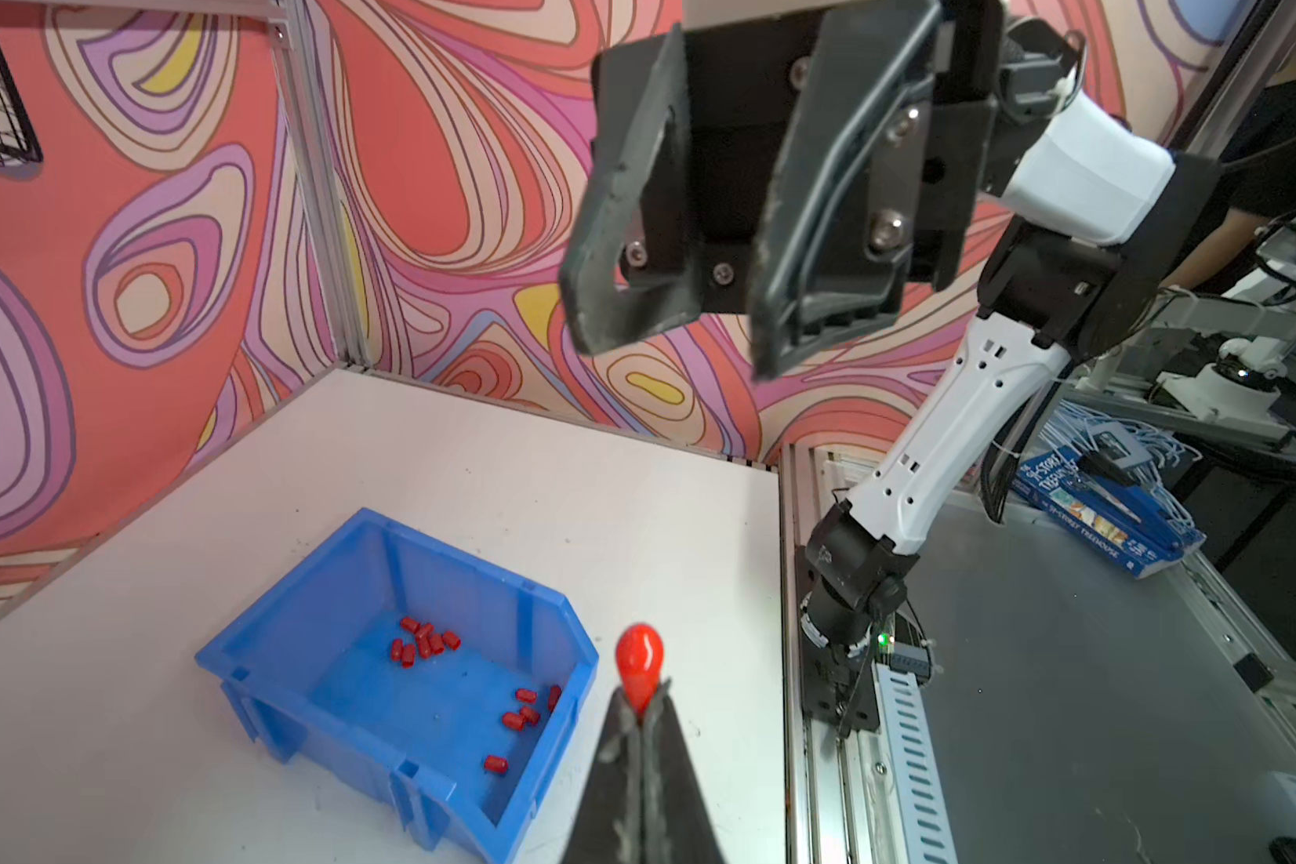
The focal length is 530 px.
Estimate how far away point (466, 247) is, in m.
0.77
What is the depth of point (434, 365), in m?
0.91
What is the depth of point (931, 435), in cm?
44.0
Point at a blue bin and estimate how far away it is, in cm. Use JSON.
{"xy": [359, 578], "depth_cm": 47.5}
